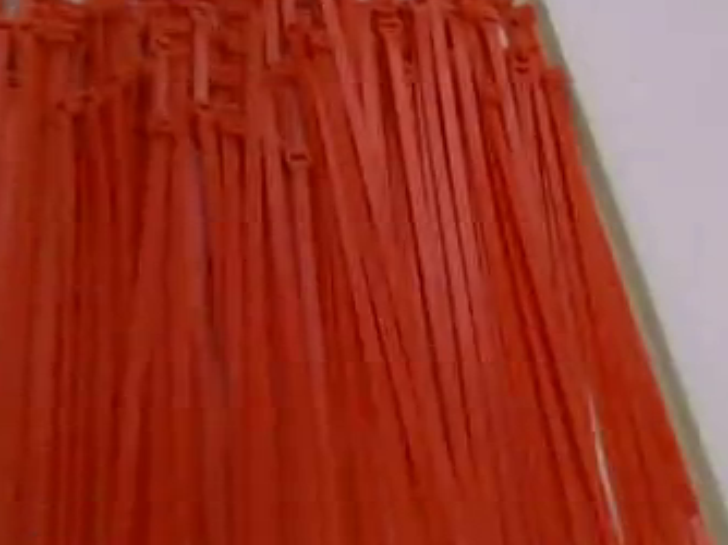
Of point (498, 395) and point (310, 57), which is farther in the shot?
point (310, 57)

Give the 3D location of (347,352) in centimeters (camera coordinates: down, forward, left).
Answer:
(2.6, 28.0, 0.5)

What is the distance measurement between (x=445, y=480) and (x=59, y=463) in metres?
0.12

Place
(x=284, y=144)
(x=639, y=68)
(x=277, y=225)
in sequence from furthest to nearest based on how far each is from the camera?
1. (x=639, y=68)
2. (x=284, y=144)
3. (x=277, y=225)

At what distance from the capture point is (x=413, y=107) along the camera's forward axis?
340 mm

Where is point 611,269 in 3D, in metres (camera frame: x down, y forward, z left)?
(-0.001, 0.311, -0.092)

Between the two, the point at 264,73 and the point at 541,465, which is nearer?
the point at 541,465

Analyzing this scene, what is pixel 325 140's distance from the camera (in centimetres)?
32.1

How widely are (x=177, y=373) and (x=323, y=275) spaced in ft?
0.20

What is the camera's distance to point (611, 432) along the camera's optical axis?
0.920 ft

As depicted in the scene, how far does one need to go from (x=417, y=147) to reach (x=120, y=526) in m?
0.17

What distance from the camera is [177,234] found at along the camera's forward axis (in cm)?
29.1

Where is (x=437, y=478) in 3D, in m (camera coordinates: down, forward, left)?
(0.064, 0.263, -0.023)

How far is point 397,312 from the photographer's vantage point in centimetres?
29.0

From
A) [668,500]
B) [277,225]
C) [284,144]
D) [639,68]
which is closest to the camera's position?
[668,500]

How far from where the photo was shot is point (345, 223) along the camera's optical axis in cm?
30.4

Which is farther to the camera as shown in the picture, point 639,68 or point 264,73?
point 639,68

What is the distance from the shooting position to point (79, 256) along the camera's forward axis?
0.29 m

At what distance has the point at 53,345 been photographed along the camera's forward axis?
0.878 ft

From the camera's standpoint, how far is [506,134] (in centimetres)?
33.7

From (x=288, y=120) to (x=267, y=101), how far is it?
0.01 m

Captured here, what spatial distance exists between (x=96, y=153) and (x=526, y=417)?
0.17 meters

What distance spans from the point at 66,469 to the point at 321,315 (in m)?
0.09
